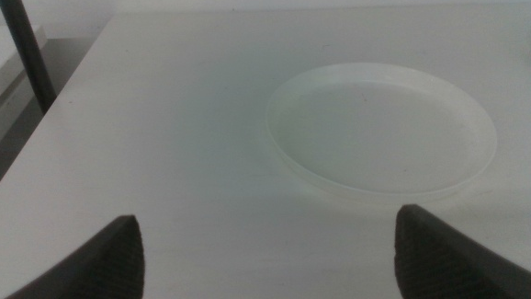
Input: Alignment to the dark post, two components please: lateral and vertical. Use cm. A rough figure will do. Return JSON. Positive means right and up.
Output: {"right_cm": -22, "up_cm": 2}
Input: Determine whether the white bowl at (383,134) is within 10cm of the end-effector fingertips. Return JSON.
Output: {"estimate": false}
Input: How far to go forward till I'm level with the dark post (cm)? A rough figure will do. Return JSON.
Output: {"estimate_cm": 29}
